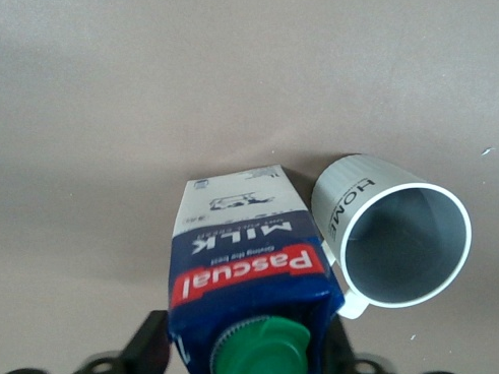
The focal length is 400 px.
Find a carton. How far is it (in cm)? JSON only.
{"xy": [245, 253], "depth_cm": 16.2}
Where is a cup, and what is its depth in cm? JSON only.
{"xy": [397, 243], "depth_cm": 28.9}
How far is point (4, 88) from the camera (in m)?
0.265
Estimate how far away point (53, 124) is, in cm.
27.5
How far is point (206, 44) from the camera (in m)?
0.272
